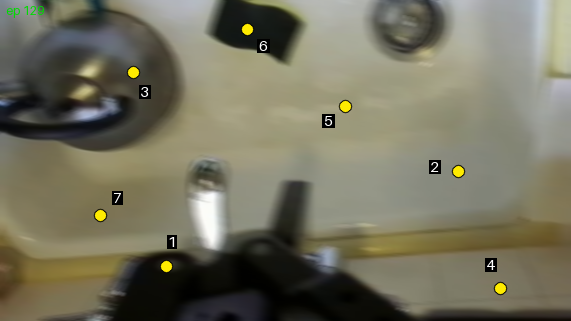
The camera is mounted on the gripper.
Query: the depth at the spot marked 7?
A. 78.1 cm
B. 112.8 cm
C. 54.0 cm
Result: A.
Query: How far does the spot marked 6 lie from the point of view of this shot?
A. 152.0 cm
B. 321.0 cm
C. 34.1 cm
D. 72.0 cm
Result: D.
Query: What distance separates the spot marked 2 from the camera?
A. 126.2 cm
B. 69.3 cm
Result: B.
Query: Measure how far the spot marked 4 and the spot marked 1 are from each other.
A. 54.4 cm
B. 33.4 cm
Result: A.
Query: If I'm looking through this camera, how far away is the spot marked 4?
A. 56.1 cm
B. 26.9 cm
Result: A.
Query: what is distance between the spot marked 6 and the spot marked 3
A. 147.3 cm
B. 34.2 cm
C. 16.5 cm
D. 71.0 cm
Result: C.
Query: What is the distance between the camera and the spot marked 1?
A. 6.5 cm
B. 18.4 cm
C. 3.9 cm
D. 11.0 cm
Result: D.
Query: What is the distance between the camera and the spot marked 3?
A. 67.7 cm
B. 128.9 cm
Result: A.
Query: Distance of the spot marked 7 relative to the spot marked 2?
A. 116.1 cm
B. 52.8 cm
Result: B.
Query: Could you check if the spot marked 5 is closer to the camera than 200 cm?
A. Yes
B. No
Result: A.
